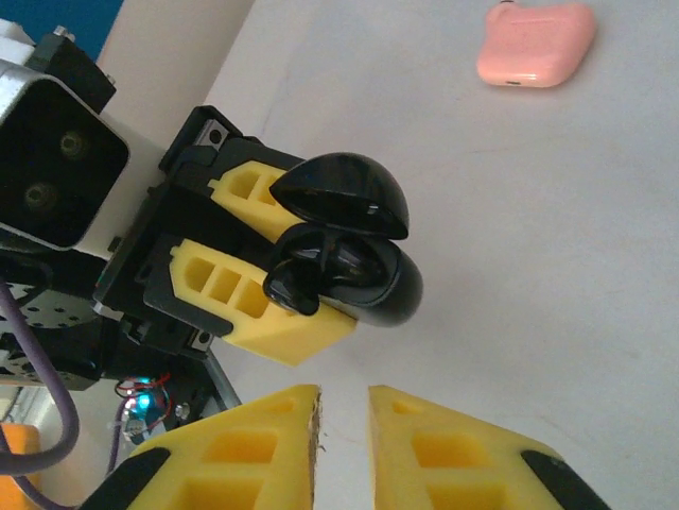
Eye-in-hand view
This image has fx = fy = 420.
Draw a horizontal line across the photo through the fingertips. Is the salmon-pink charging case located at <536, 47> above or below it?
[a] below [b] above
b
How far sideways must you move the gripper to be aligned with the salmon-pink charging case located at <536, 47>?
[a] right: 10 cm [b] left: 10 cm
a
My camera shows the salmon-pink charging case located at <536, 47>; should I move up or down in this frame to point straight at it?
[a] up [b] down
a
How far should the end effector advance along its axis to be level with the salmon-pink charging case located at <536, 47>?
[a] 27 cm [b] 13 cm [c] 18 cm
c
